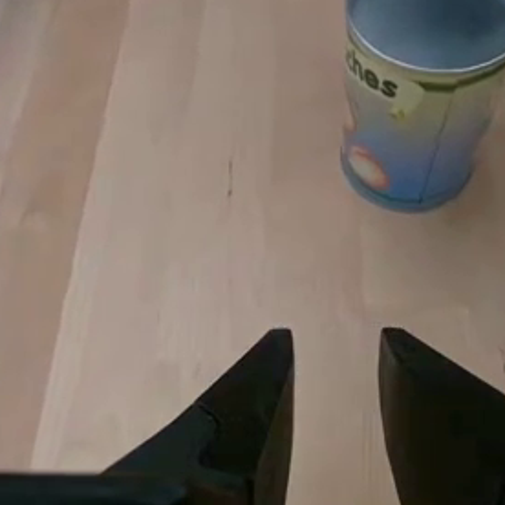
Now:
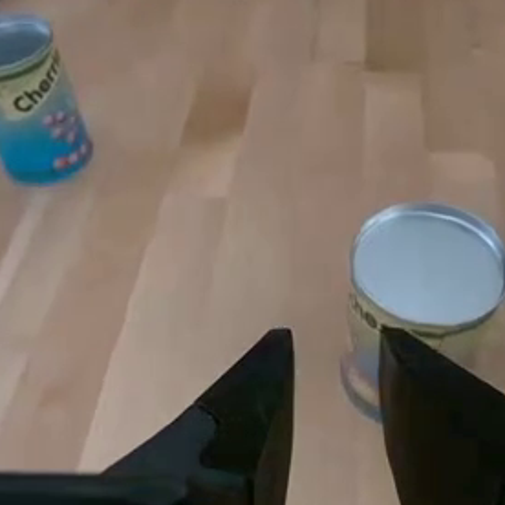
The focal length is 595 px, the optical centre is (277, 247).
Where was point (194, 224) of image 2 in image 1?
[170, 17]
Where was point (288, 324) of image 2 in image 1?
[281, 116]
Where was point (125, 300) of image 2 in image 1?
[101, 105]
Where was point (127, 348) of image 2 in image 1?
[108, 154]
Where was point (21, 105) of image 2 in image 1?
out of view
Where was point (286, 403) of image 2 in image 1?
on the gripper
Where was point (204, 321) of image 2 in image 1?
[189, 119]
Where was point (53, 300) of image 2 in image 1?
[24, 111]
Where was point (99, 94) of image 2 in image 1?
out of view
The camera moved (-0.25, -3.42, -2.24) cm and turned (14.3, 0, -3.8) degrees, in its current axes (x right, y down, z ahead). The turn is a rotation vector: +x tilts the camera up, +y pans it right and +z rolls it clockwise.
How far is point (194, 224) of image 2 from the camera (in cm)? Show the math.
In image 1: (170, 17)
Lens distortion: small
Without the rotation = (170, 17) rotated by (-14.3, 0, 3.8) degrees = (186, 170)
Disparity in y = 170 - 224 = -54 px
Pixels from centre = 170 - 247 = -77 px
Depth = (focal length · move down - pixels from centre · move ahead) / disparity = (595 · (-3.42) - (-77) · (-2.24)) / (-54) = (-2034.9 - 172.48) / (-54) = -2207.38 / (-54) = 40.9 cm
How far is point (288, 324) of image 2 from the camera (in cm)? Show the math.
In image 1: (281, 116)
Lens distortion: small
Without the rotation = (281, 116) rotated by (-14.3, 0, 3.8) degrees = (285, 267)
Disparity in y = 267 - 324 = -57 px
Pixels from centre = 267 - 247 = 20 px
Depth = (focal length · move down - pixels from centre · move ahead) / disparity = (595 · (-3.42) - 20 · (-2.24)) / (-57) = (-2034.9 - (-44.8)) / (-57) = -1990.1 / (-57) = 34.9 cm
